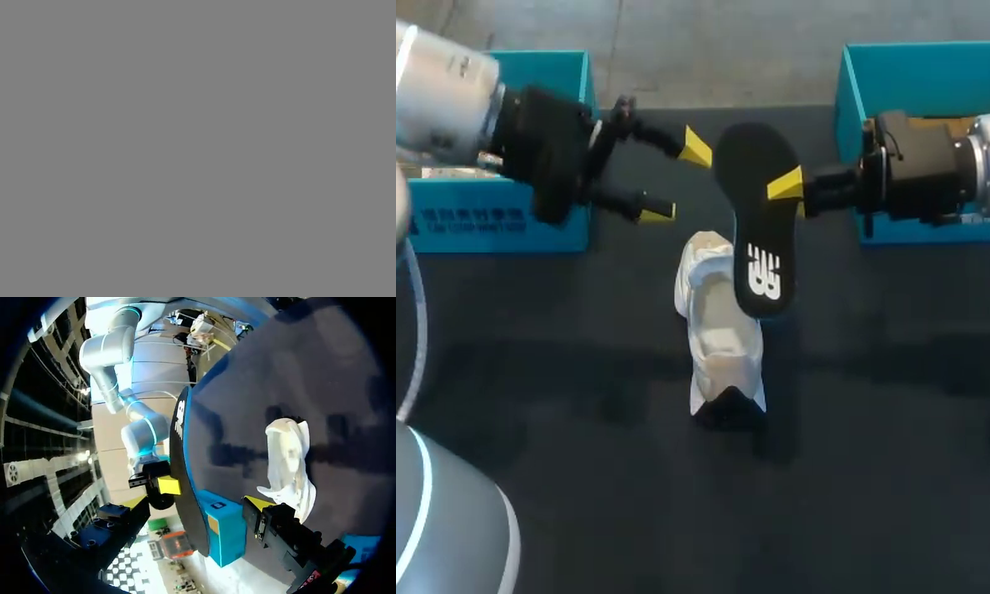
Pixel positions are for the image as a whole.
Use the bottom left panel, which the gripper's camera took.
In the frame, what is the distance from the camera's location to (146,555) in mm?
4939

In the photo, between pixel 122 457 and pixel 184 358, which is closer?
pixel 122 457

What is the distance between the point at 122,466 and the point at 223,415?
2028 mm

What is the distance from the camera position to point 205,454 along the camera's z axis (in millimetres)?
732

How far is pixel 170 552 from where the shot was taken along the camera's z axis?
2.563m

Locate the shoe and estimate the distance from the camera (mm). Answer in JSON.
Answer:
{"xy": [290, 465], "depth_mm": 220}

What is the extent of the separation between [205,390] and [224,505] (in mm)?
567

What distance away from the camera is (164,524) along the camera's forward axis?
4948 mm

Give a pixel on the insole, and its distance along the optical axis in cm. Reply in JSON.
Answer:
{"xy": [184, 476], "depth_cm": 15.6}

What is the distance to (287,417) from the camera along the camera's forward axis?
0.285 m

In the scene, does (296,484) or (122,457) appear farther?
(122,457)

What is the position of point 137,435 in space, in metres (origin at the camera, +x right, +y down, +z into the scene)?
(-0.186, -0.042, 0.380)

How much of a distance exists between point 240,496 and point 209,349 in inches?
87.59

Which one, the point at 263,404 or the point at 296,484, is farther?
the point at 263,404

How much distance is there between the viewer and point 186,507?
0.166 m

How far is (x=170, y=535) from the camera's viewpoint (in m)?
2.961

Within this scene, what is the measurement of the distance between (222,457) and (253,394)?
313 millimetres

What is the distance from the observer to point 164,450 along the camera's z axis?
6.756ft

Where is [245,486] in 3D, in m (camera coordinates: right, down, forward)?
(0.189, 0.143, 0.464)
